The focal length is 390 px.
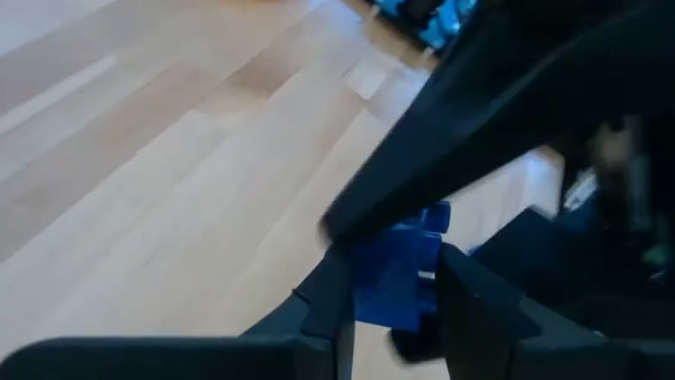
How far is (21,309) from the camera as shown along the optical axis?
0.914ft

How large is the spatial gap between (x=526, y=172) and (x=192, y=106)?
19.49 inches

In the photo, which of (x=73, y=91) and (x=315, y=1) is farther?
(x=315, y=1)

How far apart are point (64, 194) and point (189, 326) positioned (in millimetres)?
149

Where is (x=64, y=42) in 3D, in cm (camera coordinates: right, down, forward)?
(-26.4, -14.2, 39.0)

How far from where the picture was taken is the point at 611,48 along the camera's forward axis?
74 millimetres

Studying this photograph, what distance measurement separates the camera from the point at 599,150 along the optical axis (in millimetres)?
113

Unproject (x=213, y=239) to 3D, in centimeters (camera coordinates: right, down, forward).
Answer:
(-11.2, 4.5, 35.7)

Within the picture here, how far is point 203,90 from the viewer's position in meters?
0.430

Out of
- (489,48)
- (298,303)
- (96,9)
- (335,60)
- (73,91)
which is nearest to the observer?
(298,303)

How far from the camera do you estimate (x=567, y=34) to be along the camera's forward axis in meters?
0.085

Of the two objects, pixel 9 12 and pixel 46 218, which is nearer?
pixel 46 218

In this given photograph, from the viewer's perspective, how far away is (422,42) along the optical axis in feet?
2.101

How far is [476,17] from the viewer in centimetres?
10.8

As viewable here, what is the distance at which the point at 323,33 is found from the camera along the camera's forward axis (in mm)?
559

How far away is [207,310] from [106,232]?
104 mm

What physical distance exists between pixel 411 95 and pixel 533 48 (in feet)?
1.632

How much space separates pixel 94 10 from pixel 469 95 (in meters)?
0.464

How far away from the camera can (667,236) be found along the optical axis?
115 millimetres

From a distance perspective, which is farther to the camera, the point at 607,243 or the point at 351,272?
the point at 607,243

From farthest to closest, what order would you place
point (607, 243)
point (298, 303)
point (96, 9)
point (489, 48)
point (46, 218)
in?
point (96, 9), point (46, 218), point (607, 243), point (489, 48), point (298, 303)

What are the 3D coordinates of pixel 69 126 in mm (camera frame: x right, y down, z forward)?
(-236, -55, 353)

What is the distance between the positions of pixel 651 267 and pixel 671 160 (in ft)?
0.119
